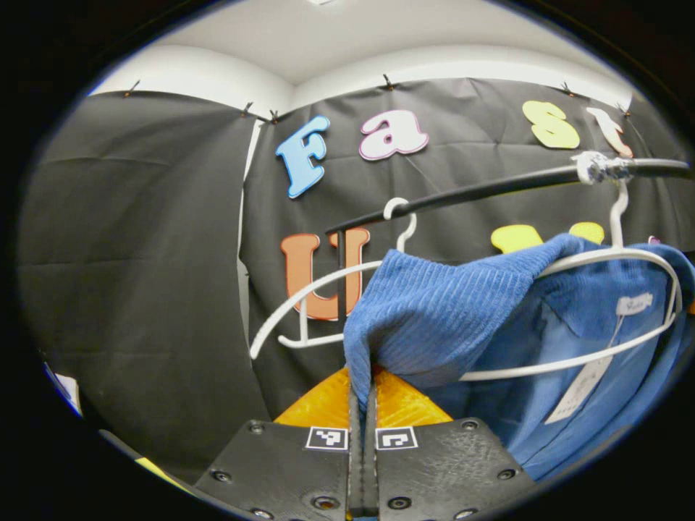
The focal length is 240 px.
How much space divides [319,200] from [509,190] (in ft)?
1.956

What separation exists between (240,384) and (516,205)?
104.9 cm

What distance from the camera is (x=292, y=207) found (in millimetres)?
735

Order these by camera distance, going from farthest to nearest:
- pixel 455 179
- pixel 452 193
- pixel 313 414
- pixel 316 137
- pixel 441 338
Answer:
pixel 316 137
pixel 455 179
pixel 452 193
pixel 441 338
pixel 313 414

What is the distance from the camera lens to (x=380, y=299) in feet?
0.382

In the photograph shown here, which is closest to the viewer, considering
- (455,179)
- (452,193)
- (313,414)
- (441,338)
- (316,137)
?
(313,414)

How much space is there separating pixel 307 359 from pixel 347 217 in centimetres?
51.5

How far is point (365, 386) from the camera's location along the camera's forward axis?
10.0 cm

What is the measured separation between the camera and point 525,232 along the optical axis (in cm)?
43.7

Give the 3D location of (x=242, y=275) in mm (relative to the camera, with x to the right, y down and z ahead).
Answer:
(-380, 58, 771)

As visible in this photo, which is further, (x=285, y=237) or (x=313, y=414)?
(x=285, y=237)

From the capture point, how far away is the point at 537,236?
1.380 ft

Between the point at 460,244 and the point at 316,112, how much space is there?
2.566 feet

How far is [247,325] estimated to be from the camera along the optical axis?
0.759 meters

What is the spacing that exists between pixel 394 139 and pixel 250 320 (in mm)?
836

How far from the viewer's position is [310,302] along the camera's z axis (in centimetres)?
67.6

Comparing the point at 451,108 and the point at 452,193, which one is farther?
the point at 451,108

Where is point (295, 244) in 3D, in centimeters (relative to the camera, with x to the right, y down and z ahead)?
(-16.3, -5.6, 71.4)

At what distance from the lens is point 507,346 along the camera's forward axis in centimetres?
13.7

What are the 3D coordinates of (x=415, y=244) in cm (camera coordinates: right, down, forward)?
(17.0, -4.5, 56.4)

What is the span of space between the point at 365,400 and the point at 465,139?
28.25 inches

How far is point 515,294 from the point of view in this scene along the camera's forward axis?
93 millimetres

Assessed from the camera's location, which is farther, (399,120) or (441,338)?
(399,120)
